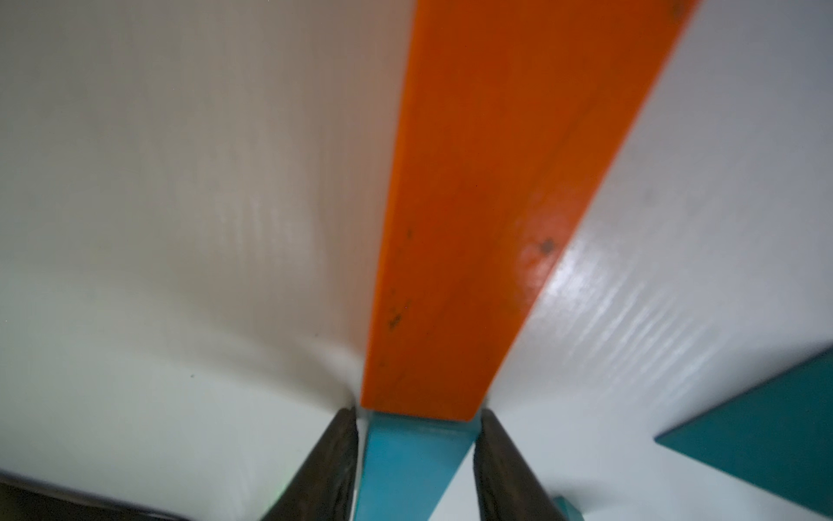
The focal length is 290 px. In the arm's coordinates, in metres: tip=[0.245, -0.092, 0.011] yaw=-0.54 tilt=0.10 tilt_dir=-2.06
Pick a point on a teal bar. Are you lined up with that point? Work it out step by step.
Teal bar: pixel (405, 468)
Going straight down, the gripper lands at: (415, 423)
Gap right in the image ≈ -0.003 m
Gap up in the image ≈ -0.002 m
Image right, in the arm's axes = (cos(yaw), sin(yaw)) = (cos(-0.54), sin(-0.54)) = (0.858, -0.514)
Image up, in the arm's axes = (-sin(yaw), cos(yaw)) = (0.514, 0.858)
Move = gap right × image right + gap up × image up = -0.003 × (0.858, -0.514) + (-0.002) × (0.514, 0.858) = (-0.004, 0.000) m
New position = tip + move = (0.245, -0.092) + (-0.004, 0.000) = (0.241, -0.092) m
Length of the move = √((-0.004)² + 0.000²) = 0.004 m
Lined up (within 0.02 m)? 0.004 < 0.02, so yes
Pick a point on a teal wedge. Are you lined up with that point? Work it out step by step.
Teal wedge: pixel (757, 433)
Going straight down, the gripper lands at: (415, 423)
Gap right in the image ≈ 0.098 m
Gap up in the image ≈ 0.010 m (measured parallel to the ground, though from here the point appears below the landing spot)
Image right, in the arm's axes = (cos(yaw), sin(yaw)) = (cos(-0.54), sin(-0.54)) = (0.858, -0.514)
Image up, in the arm's axes = (-sin(yaw), cos(yaw)) = (0.514, 0.858)
Move = gap right × image right + gap up × image up = 0.098 × (0.858, -0.514) + 0.010 × (0.514, 0.858) = (0.089, -0.042) m
New position = tip + move = (0.245, -0.092) + (0.089, -0.042) = (0.334, -0.134) m
Length of the move = √(0.089² + (-0.042)²) = 0.098 m
Lined up (within 0.02 m)? 0.098 ≥ 0.02, so no
